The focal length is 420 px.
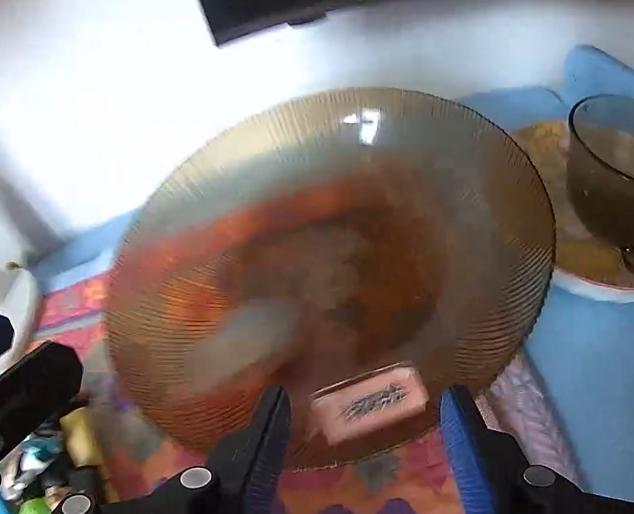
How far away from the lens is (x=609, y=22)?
1.128 feet

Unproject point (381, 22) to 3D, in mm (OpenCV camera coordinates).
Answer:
(54, -219, 341)

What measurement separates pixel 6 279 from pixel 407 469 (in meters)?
0.453

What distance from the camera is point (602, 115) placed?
0.741 feet

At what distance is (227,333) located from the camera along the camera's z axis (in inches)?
10.65

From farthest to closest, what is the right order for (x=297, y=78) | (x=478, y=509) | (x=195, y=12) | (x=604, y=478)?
(x=297, y=78) > (x=195, y=12) > (x=604, y=478) > (x=478, y=509)

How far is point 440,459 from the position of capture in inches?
7.62

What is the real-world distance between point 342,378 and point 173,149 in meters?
0.294

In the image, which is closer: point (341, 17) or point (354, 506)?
point (354, 506)

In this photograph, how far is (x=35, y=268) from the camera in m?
0.426

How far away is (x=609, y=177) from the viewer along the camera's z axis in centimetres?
19.4

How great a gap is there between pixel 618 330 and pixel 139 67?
43.4 cm

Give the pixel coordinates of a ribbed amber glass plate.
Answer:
(331, 190)

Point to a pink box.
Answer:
[368,403]

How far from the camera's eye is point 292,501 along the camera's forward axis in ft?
0.656

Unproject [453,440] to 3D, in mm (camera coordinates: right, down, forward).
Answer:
(35, 48, 98)

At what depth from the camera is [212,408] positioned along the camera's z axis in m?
0.207

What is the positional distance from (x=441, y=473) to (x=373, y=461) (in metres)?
0.037

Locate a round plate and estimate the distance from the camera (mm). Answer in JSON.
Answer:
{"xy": [616, 288], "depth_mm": 198}

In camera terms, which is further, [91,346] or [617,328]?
[91,346]
